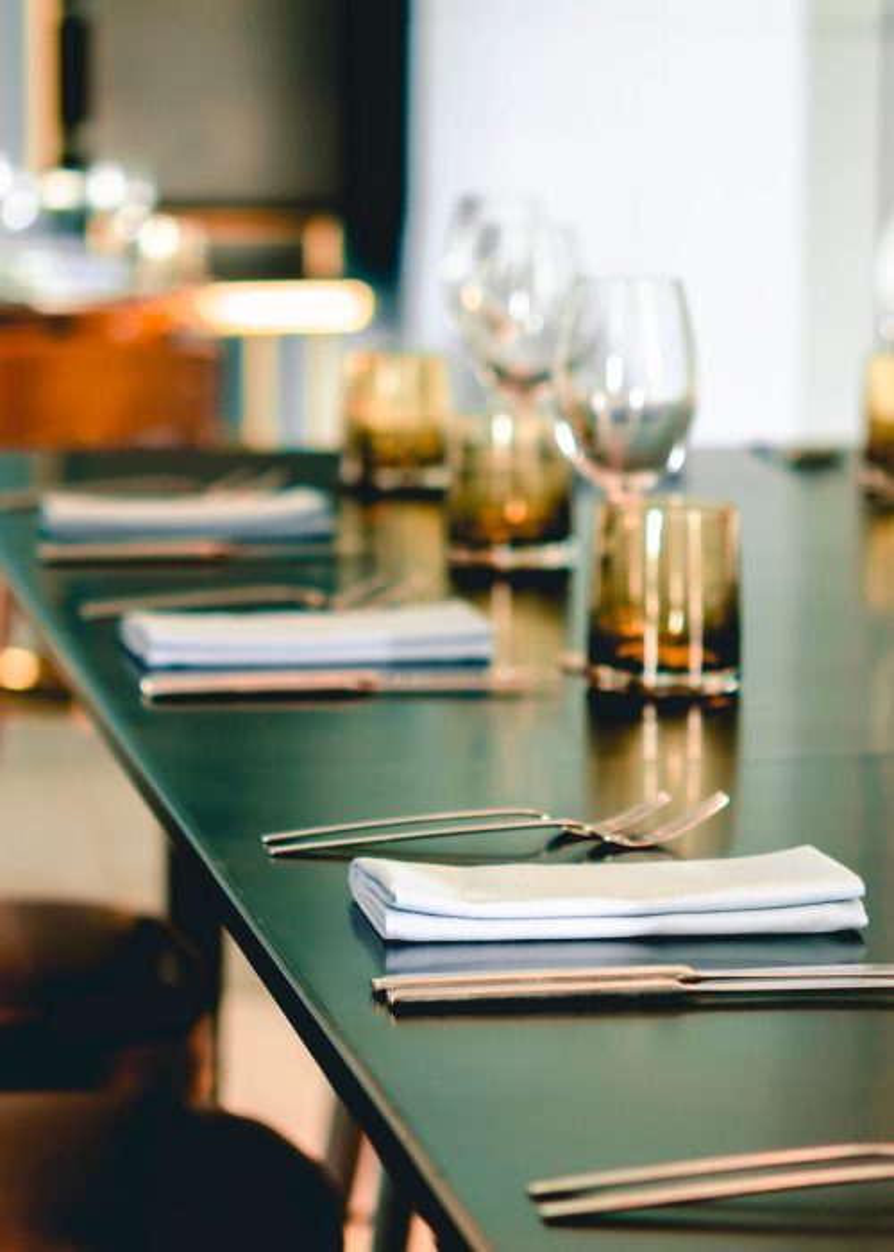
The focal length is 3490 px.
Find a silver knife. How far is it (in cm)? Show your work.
Location: (333, 682)
Edges: (140, 685), (533, 682)
Apparent span = sqrt((533 - 140)^2 + (685 - 682)^2) = 393 px
True span ≈ 21.7 cm
Distance from the camera = focal length * true span / apparent span = 3490 * 21.7 / 393 = 192.7 cm
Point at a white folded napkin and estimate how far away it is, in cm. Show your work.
Location: (610, 896)
Edges: (356, 900), (860, 893)
Apparent span = sqrt((860 - 356)^2 + (900 - 893)^2) = 504 px
True span ≈ 20.9 cm
Distance from the camera = focal length * true span / apparent span = 3490 * 20.9 / 504 = 144.7 cm
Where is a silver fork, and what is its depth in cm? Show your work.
Location: (519, 820)
Edges: (261, 841), (726, 802)
Apparent span = sqrt((726 - 261)^2 + (841 - 802)^2) = 467 px
True span ≈ 21.3 cm
Distance from the camera = focal length * true span / apparent span = 3490 * 21.3 / 467 = 159.2 cm
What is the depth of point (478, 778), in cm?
170.4
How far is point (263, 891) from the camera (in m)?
1.511
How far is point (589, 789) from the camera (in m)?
1.685
